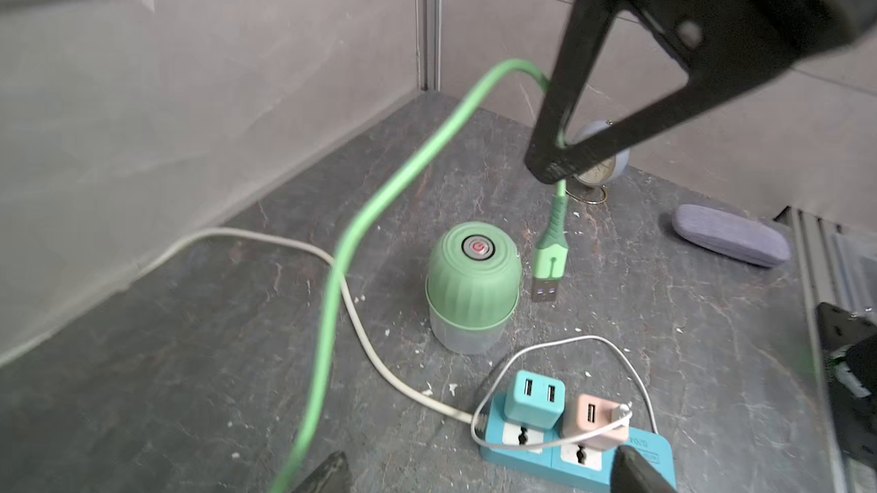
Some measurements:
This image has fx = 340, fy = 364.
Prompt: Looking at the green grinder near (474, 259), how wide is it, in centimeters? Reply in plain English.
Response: The green grinder near (474, 259) is roughly 8.2 cm across.

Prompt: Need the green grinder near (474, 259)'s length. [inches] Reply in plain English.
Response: The longest measurement of the green grinder near (474, 259) is around 4.8 in.

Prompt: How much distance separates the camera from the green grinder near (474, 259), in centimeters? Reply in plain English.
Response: The depth of the green grinder near (474, 259) is 28.4 cm.

